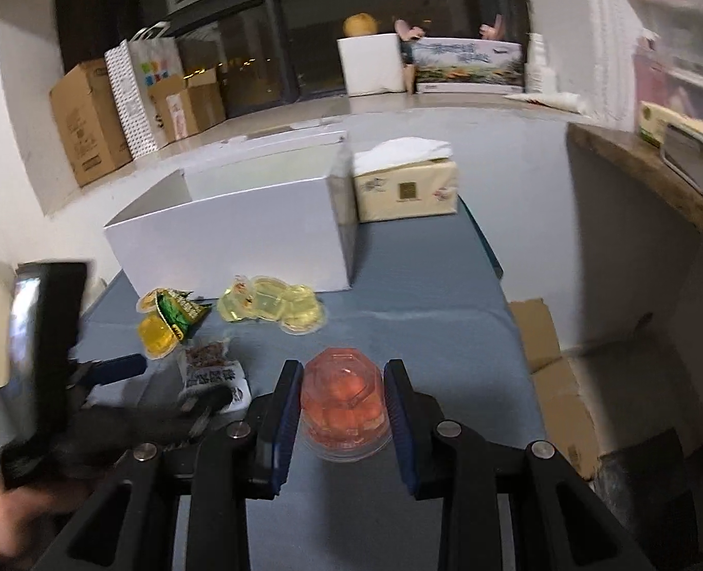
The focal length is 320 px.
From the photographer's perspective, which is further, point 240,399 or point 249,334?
point 249,334

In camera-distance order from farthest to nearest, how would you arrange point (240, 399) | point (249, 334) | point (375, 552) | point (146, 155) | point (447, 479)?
point (146, 155), point (249, 334), point (240, 399), point (375, 552), point (447, 479)

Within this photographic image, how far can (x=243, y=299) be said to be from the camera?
293mm

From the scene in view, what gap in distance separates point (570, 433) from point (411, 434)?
65.6 cm

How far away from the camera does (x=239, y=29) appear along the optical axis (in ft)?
2.541

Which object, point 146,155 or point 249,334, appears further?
point 146,155

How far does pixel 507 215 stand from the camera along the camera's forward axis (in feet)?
1.889

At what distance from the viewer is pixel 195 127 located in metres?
0.782

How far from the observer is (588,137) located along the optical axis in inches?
15.00

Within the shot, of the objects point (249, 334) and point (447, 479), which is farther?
point (249, 334)

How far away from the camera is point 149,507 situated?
0.044 metres

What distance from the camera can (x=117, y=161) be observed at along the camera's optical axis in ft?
2.361

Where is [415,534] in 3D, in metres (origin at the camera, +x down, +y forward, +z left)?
(0.144, 0.139, -0.039)

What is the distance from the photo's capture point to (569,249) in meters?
0.606

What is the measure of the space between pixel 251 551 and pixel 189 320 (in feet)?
0.754

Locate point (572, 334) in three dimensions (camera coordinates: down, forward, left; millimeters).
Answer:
(146, 778, -668)

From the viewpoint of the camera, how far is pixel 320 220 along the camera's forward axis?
271 mm

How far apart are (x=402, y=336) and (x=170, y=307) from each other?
0.231 meters

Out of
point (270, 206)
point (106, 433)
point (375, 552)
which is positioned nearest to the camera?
point (106, 433)

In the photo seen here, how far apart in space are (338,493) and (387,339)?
0.436 ft

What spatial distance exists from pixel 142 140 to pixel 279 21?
58.9 cm

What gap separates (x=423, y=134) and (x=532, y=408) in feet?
1.528

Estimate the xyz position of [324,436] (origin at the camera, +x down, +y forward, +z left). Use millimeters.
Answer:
(59, 114, 10)
